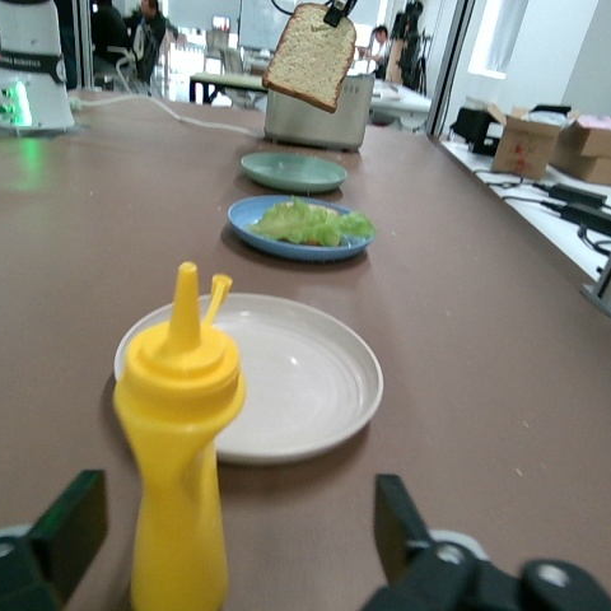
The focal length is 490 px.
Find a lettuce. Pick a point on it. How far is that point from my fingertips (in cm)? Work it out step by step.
Where the fingertips would meet: at (244, 487), depth: about 16.4 cm
Lettuce: at (294, 222), depth: about 61.5 cm
Ahead = object depth - fingertip depth = 61.5 - 16.4 = 45.1 cm
Right of the fingertips: about 3.3 cm
Down from the fingertips: about -16.7 cm
Straight-line distance = sqrt(ahead^2 + right^2 + down^2) = sqrt(45.1^2 + 3.3^2 + (-16.7)^2) = 48.2 cm
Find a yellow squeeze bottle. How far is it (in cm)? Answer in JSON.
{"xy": [181, 385], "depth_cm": 15.5}
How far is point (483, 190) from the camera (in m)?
1.069
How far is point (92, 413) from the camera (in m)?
0.339
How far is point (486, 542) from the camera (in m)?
0.287
